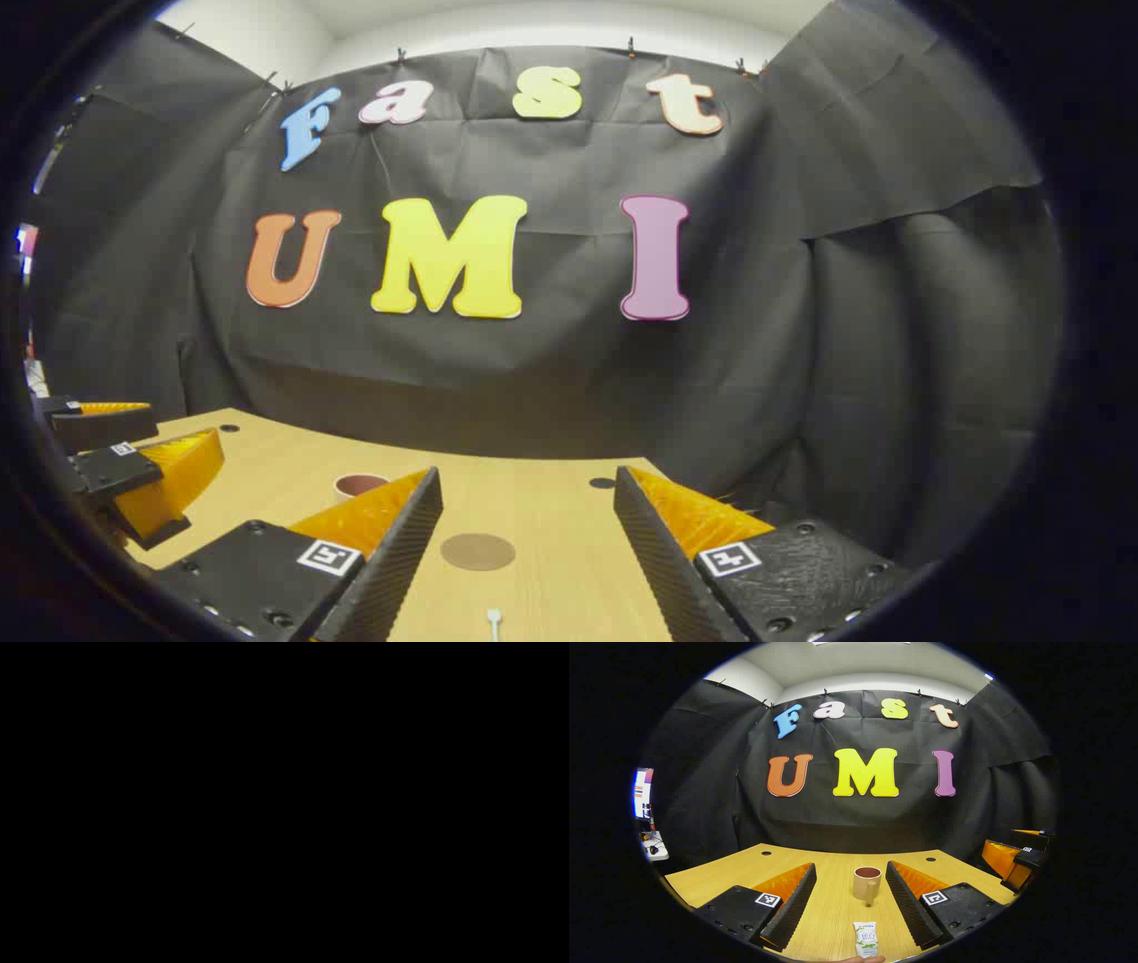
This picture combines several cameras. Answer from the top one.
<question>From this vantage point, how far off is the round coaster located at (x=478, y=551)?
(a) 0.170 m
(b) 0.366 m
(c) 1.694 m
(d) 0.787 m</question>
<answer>b</answer>
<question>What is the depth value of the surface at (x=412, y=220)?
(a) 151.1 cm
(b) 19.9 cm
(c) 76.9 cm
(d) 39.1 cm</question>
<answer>c</answer>
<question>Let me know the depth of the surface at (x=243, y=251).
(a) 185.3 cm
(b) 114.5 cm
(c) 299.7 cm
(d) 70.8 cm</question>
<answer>d</answer>
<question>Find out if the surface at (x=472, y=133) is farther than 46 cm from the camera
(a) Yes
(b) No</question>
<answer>a</answer>
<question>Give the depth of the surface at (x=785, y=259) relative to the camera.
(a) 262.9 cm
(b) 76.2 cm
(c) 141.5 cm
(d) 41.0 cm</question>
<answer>b</answer>
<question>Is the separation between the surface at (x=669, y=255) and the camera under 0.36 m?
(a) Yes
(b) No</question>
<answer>b</answer>
